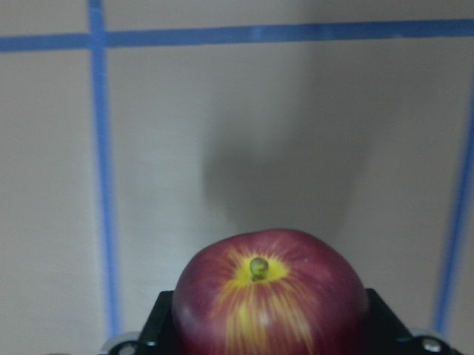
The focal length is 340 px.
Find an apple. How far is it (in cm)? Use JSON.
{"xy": [272, 291], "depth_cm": 10.8}
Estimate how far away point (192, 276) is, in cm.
12.3
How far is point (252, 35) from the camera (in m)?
0.208
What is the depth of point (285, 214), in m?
0.232
